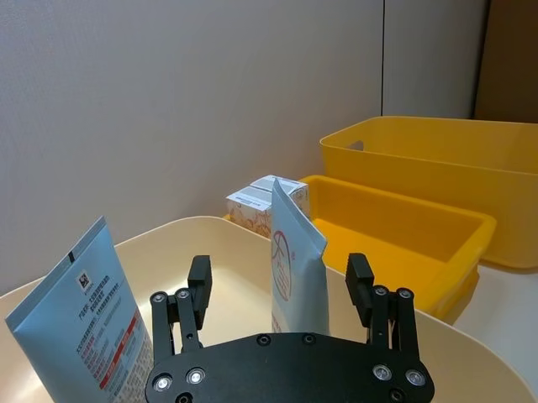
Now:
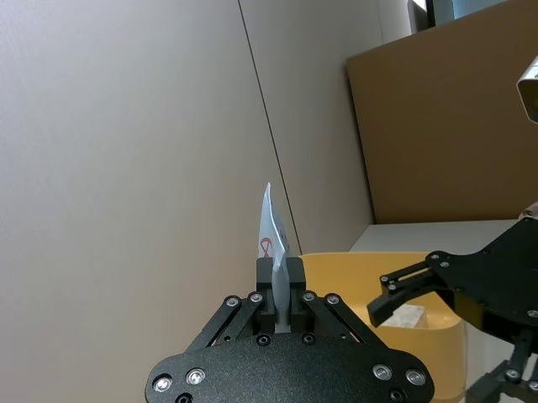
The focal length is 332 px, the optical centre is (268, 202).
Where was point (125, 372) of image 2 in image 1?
[183, 150]
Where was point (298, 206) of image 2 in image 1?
[392, 63]
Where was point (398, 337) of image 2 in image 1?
[487, 182]
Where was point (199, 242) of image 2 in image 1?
[278, 49]
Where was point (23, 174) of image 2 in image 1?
out of view
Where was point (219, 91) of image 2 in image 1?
out of view
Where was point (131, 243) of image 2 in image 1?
[207, 14]
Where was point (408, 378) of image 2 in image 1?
on the gripper
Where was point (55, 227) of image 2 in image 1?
out of view
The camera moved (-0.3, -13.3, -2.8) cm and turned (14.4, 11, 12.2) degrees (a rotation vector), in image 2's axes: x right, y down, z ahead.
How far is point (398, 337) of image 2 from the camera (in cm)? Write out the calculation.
Same point in image 1: (487, 182)
Lens distortion: small
With the camera's turn undone = (487, 182) rotated by (-14.4, -11, -12.2) degrees = (406, 228)
Parallax in y = 228 - 337 = -109 px
Pixels from centre = 228 - 202 = 26 px
Depth = (focal length · move down - pixels from centre · move ahead) / parallax = (332 · (-13.3) - 26 · (-2.8)) / (-109) = (-4415.6 - (-72.8)) / (-109) = -4342.8 / (-109) = 39.8 cm
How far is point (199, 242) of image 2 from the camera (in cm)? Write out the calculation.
Same point in image 1: (278, 49)
Lens distortion: small
With the camera's turn undone = (278, 49) rotated by (-14.4, -11, -12.2) degrees = (193, 147)
Parallax in y = 147 - 242 = -95 px
Pixels from centre = 147 - 202 = -55 px
Depth = (focal length · move down - pixels from centre · move ahead) / parallax = (332 · (-13.3) - (-55) · (-2.8)) / (-95) = (-4415.6 - 154) / (-95) = -4569.6 / (-95) = 48.1 cm
